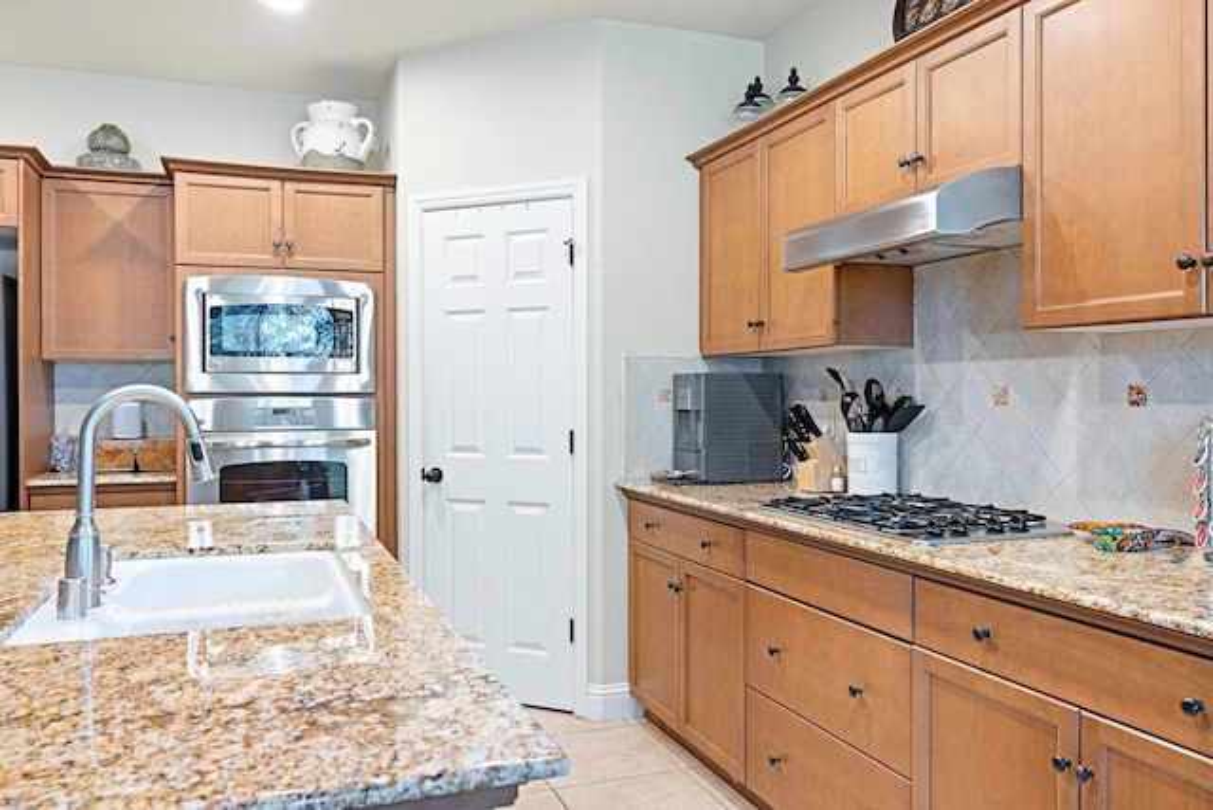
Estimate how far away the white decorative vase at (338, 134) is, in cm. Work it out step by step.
Edges: (289, 134), (376, 133)
Physical size: about 38.0 cm
Size in the image = sqrt((376 - 289)^2 + (134 - 133)^2) = 87 px
Focal length: about 930 px
Depth = focal length * physical size / size in the image = 930 * 38.0 / 87 = 406.2 cm
